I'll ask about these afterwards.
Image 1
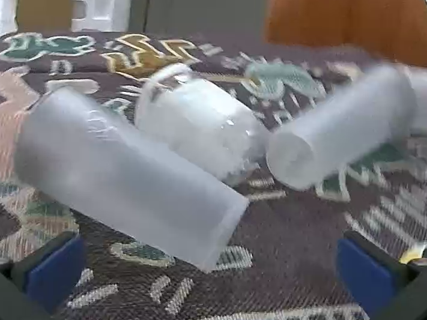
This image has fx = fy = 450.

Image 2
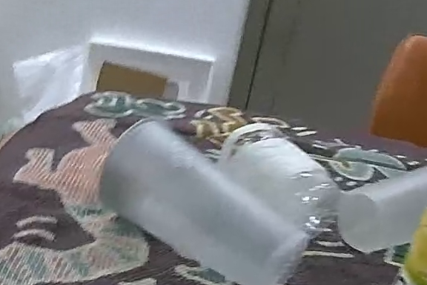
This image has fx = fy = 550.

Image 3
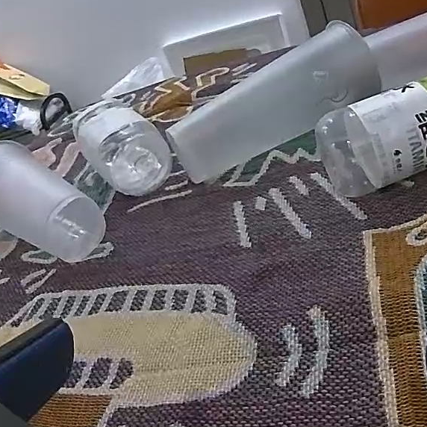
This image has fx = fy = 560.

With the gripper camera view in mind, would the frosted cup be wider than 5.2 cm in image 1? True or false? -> true
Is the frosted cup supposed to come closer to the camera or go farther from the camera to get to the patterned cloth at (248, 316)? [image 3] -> closer
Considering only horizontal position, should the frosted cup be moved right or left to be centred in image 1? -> right
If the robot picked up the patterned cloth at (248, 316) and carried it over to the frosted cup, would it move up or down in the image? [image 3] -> up
